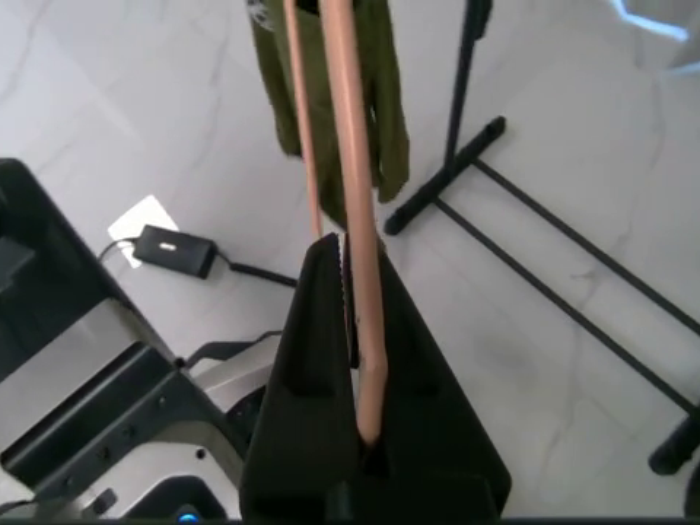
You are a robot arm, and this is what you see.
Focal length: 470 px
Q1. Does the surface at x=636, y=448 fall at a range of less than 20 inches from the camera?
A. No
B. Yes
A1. A.

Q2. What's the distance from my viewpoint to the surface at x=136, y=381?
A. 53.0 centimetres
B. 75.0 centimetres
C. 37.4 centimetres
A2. C.

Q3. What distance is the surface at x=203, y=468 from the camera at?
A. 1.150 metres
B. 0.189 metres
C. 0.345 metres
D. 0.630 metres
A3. C.

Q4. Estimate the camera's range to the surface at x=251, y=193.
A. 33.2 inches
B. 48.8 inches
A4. B.

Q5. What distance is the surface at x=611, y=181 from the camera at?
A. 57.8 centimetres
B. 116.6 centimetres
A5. B.

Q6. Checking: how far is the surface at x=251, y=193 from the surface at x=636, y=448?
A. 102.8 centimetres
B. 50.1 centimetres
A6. A.

